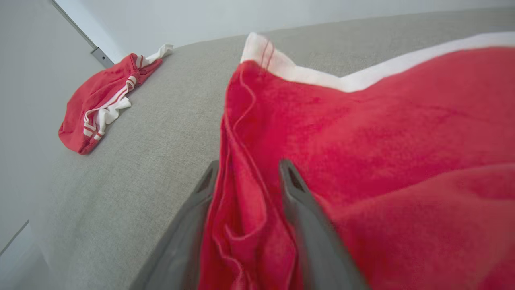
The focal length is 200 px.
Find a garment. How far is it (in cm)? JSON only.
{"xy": [99, 99], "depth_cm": 36.1}
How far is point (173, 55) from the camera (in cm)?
44.0
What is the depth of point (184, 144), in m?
0.207
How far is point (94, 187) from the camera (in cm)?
24.4
